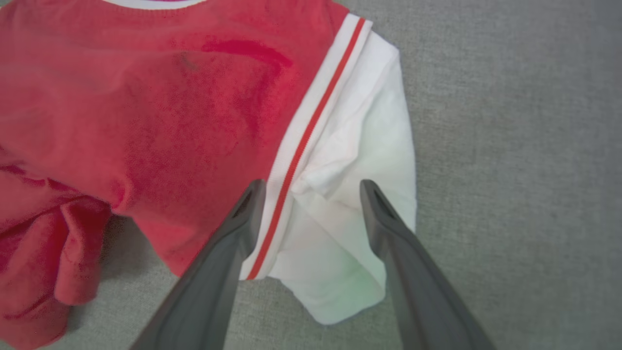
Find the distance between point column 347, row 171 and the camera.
122 millimetres
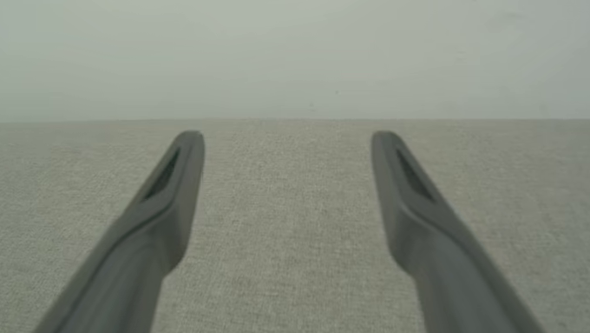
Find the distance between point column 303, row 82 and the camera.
616 millimetres
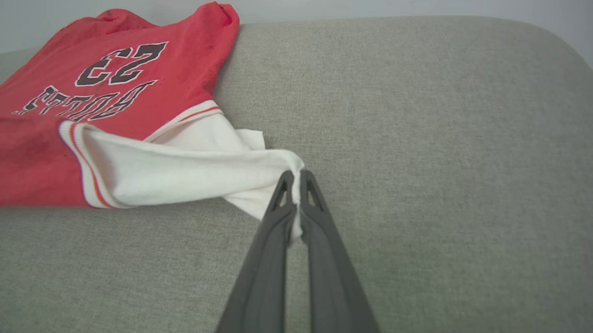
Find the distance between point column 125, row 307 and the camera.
134 millimetres
